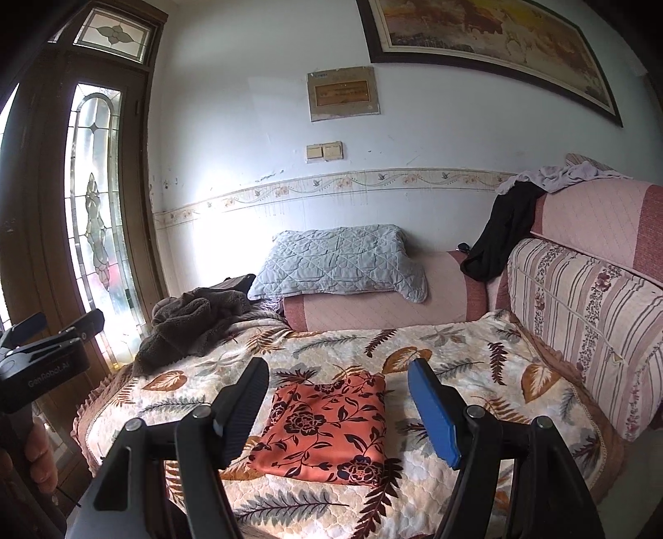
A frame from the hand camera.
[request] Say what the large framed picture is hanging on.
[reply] The white wall
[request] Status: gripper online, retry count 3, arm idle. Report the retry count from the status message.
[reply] 3 retries
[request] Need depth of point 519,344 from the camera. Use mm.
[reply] 665mm
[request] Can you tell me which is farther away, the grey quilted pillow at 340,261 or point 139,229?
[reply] point 139,229
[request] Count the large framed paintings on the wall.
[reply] There is one large framed painting.
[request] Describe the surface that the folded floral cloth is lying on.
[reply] It is lying on a cream quilted cover with a leaf pattern.
